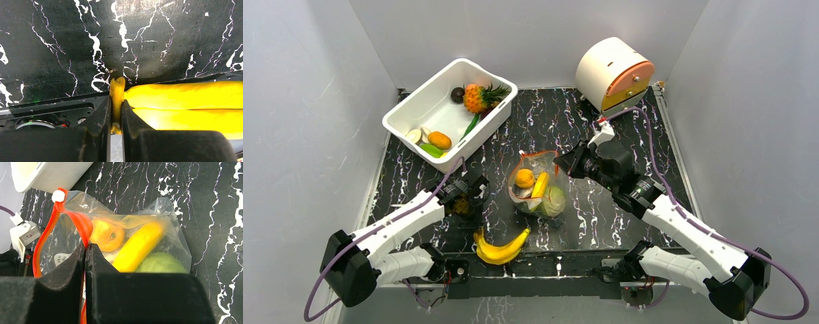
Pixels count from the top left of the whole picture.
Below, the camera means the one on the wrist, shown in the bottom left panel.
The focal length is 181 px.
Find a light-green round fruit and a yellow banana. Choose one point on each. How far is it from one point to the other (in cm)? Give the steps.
Light-green round fruit: pixel (160, 263), depth ~ 27.1 cm
Yellow banana: pixel (137, 245), depth ~ 27.1 cm
Gap in the image plane ~ 4.5 cm
Depth gap = 27.1 - 27.1 = 0.0 cm
Straight-line distance = sqrt(gap in the image plane**2 + depth gap**2) = sqrt(4.5**2 + 0.0**2) = 4.5 cm
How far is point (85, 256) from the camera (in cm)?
12.9
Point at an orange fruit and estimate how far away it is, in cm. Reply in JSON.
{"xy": [108, 235], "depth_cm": 27.6}
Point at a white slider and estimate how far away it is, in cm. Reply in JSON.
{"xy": [58, 196], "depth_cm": 22.3}
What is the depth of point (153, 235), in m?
0.275
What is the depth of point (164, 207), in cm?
35.7
